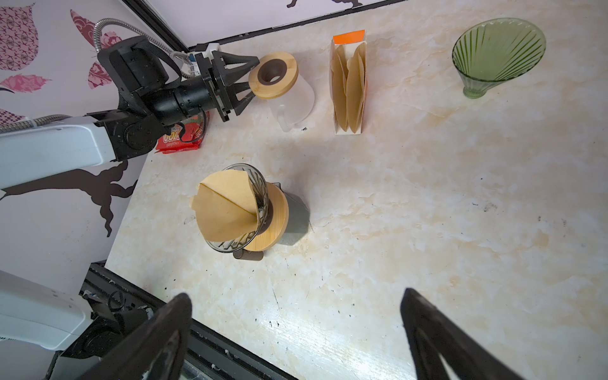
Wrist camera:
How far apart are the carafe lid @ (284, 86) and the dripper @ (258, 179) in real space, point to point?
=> 20.7cm
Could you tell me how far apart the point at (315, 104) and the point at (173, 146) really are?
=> 39.2cm
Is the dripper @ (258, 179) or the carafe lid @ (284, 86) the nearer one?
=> The dripper
